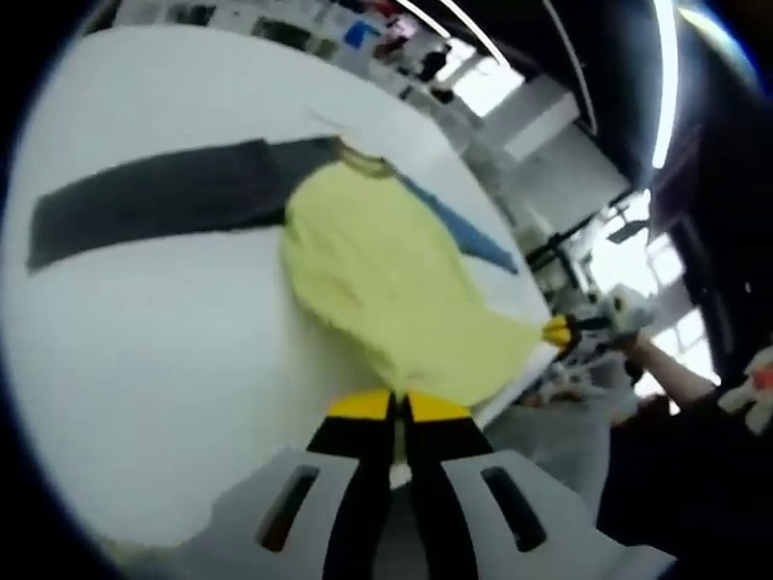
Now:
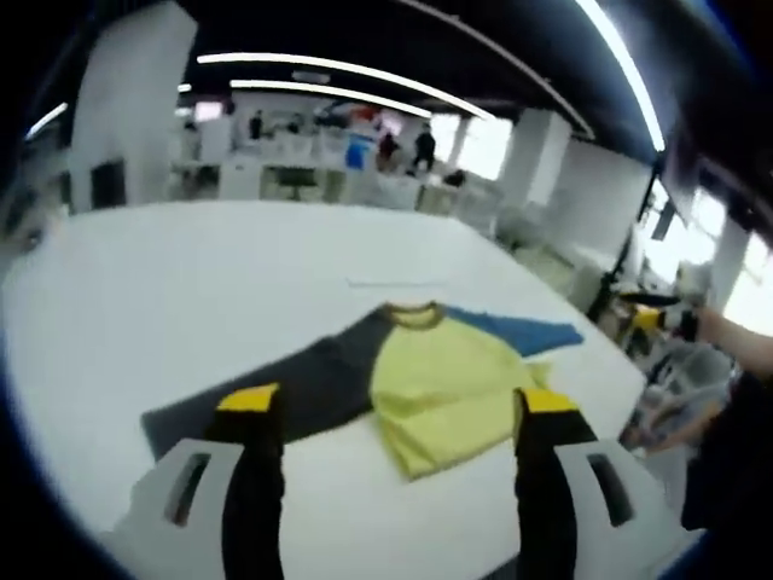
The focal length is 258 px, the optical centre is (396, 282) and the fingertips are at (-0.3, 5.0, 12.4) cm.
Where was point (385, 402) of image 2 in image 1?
[303, 221]
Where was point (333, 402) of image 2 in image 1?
[243, 202]
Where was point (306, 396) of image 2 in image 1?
[213, 185]
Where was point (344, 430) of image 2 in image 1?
[244, 236]
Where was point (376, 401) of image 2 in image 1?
[291, 216]
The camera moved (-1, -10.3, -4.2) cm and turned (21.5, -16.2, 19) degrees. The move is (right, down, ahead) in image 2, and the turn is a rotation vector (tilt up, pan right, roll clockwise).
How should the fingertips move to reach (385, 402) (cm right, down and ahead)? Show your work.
Match in image 1: (303, 221)
Lens distortion: too large to triangulate
Depth ~ 29.9 cm
Right of the camera ~ -1.4 cm
Down from the camera ~ 15.2 cm
Offset = (right, down, depth) - fingertips = (-1.4, 15.2, 29.9) - (-0.3, 5.0, 12.4) = (-1.1, 10.2, 17.5) cm
Between the fingers? no
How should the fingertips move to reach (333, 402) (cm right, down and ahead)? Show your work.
Match in image 1: (243, 202)
Lens distortion: too large to triangulate
Depth ~ 30.1 cm
Right of the camera ~ -8.2 cm
Down from the camera ~ 15.6 cm
Offset = (right, down, depth) - fingertips = (-8.2, 15.6, 30.1) - (-0.3, 5.0, 12.4) = (-7.9, 10.6, 17.7) cm
Between the fingers? no
